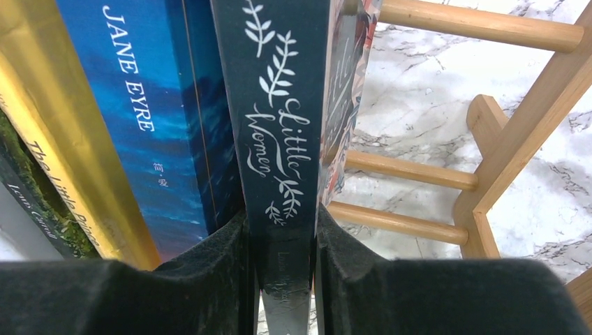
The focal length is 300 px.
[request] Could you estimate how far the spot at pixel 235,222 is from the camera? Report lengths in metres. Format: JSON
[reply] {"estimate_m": 0.110}
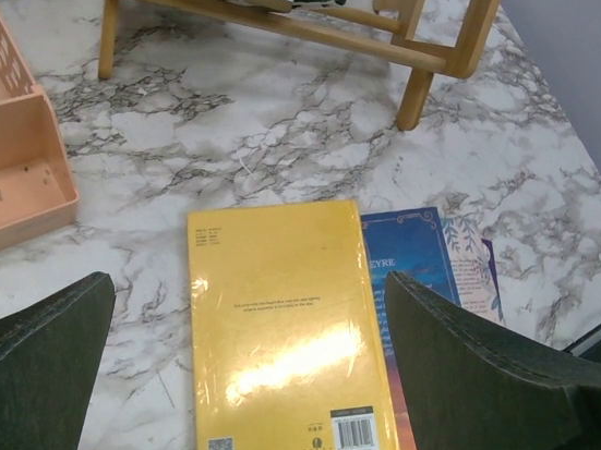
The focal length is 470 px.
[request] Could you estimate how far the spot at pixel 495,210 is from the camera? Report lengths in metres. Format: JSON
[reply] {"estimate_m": 0.602}
